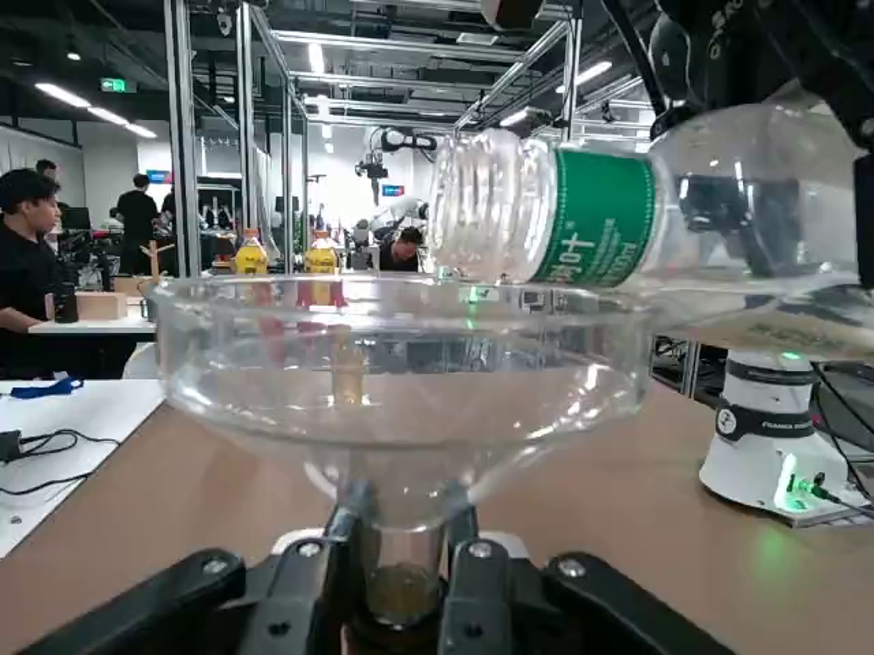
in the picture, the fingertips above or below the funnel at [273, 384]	below
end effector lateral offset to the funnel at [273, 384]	left by 22 millimetres
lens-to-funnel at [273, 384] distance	100 millimetres
